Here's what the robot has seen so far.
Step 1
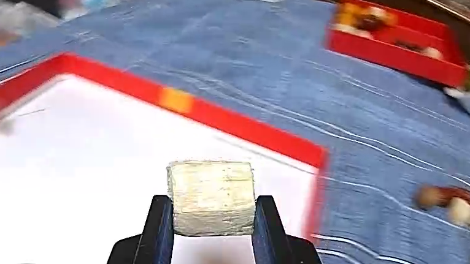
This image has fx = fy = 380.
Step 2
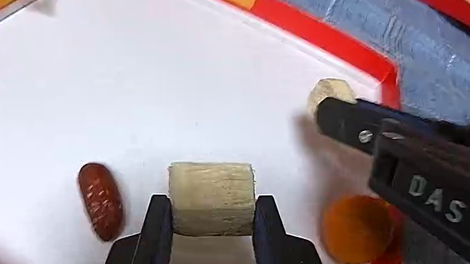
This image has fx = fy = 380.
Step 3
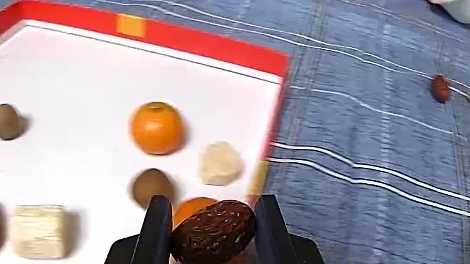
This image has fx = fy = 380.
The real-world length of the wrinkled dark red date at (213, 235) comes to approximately 3 cm.
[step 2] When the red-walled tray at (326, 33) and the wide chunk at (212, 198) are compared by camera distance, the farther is the red-walled tray.
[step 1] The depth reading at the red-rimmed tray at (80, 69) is 35 cm.
